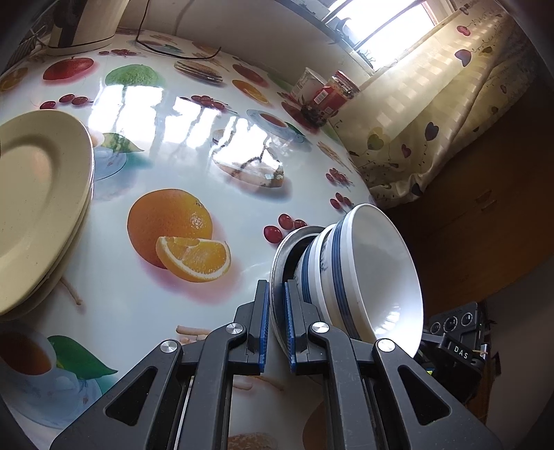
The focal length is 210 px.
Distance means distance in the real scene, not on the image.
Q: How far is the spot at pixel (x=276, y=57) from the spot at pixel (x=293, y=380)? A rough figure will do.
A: ~0.68 m
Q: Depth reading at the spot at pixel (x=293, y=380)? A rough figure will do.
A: ~0.14 m
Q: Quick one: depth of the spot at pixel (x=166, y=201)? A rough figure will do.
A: ~0.14 m
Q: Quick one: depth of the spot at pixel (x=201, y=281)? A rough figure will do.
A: ~0.13 m
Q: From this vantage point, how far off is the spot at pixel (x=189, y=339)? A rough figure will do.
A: ~0.11 m
